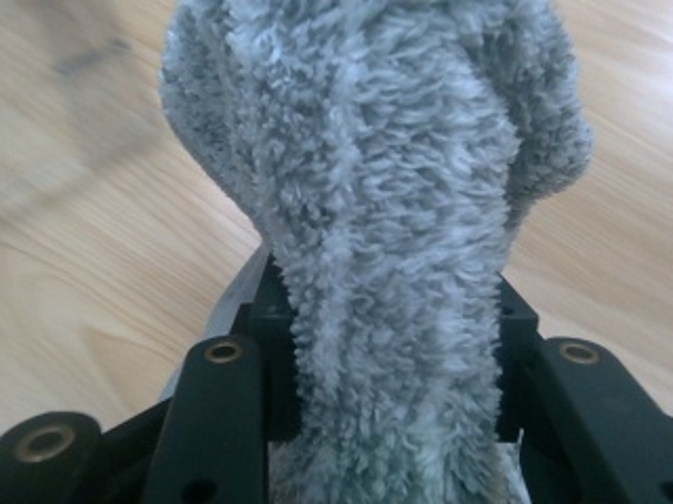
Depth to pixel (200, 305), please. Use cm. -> 19.0 cm.
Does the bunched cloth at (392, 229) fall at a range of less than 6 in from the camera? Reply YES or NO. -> YES.
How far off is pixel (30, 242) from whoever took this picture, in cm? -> 20.9 cm.
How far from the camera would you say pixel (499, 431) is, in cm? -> 7.9 cm.
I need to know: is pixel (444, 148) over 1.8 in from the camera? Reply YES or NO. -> YES.
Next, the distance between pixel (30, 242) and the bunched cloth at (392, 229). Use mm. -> 208 mm.
